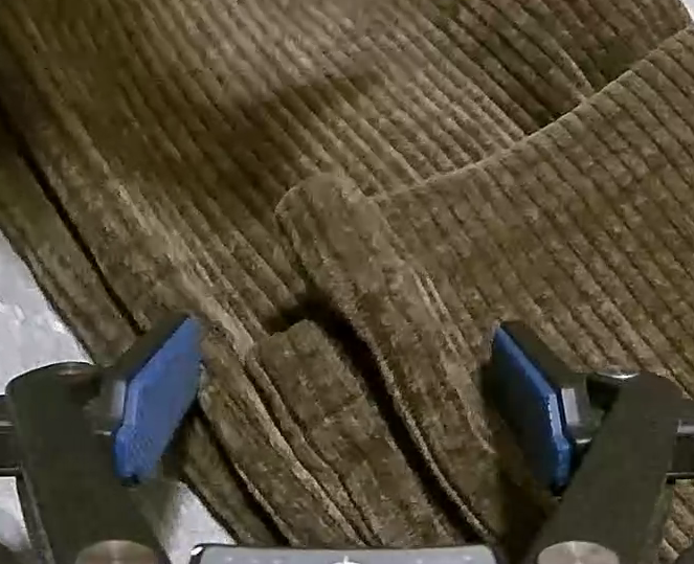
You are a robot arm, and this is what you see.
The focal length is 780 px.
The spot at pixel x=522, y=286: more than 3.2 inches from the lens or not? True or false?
True

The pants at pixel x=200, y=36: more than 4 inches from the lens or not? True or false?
True

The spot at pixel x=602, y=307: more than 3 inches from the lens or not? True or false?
True

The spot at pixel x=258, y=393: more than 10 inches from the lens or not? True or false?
False

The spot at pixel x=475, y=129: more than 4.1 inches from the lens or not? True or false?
True

